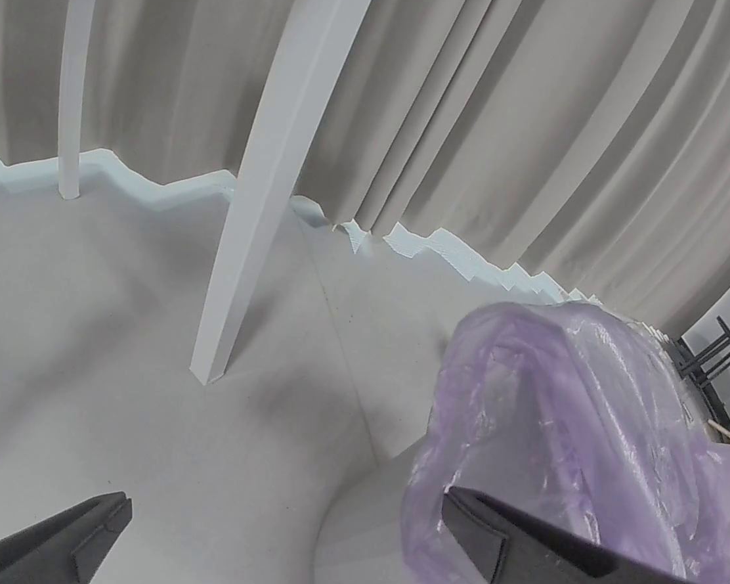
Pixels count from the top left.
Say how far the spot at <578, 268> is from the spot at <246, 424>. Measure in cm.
~113.6 cm
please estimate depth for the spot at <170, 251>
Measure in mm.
About 408 mm from the camera.
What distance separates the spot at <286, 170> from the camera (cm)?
It's roughly 18.6 cm from the lens.
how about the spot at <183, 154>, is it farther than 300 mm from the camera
yes
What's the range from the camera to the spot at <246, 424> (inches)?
The spot at <246, 424> sits about 11.6 in away.
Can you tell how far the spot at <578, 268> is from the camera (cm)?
About 106.3 cm.
